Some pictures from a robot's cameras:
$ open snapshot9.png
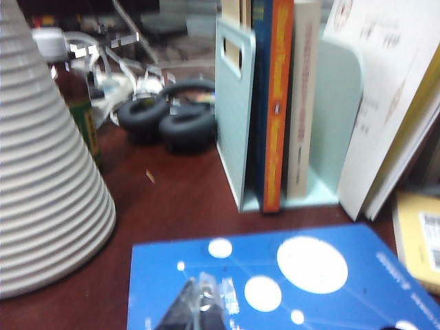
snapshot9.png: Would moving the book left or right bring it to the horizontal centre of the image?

Left

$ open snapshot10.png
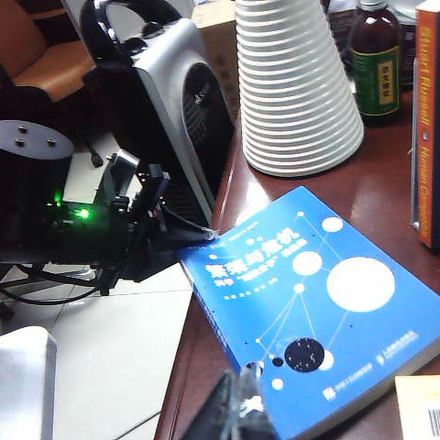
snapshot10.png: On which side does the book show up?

Right

